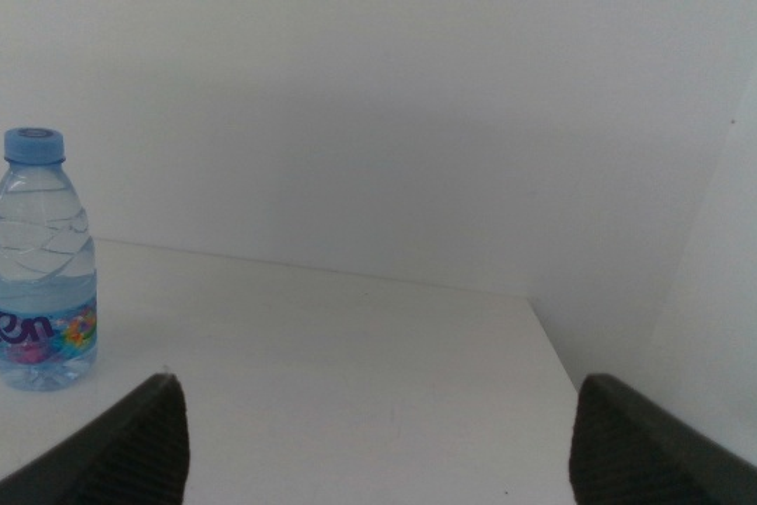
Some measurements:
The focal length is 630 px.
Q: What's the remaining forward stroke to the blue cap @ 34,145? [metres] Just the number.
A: 0.263
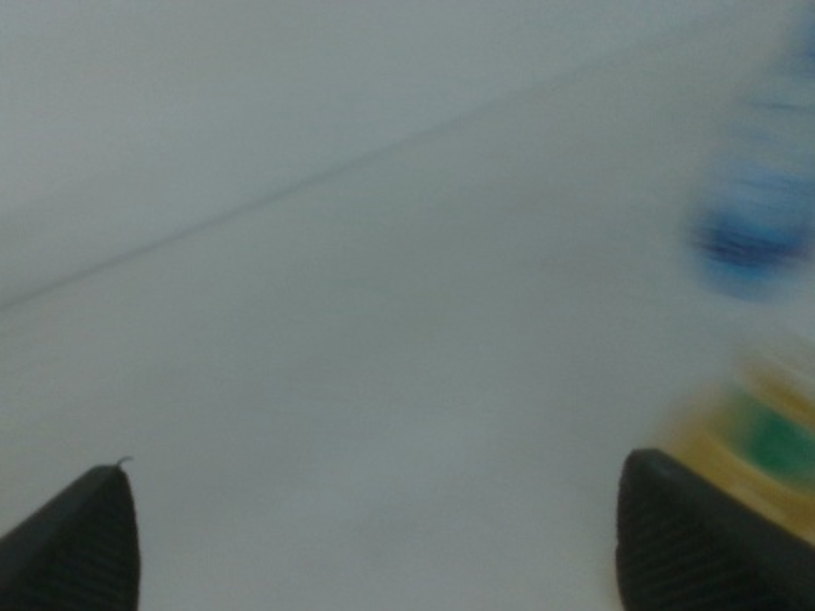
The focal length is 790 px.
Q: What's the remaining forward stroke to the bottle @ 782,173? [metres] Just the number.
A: 0.289
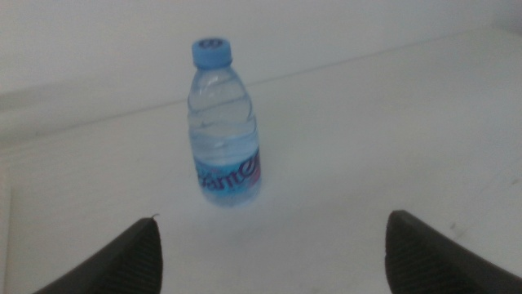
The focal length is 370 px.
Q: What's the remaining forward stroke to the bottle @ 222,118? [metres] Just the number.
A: 0.211
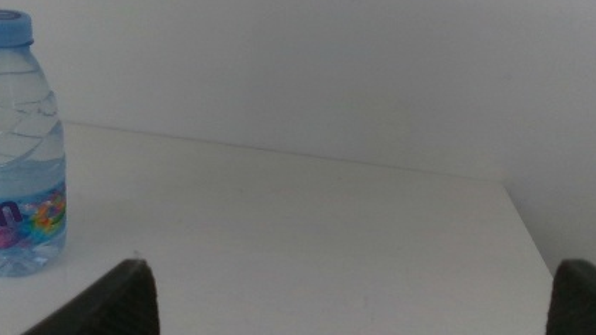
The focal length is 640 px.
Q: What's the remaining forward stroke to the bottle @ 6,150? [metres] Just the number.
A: 0.251
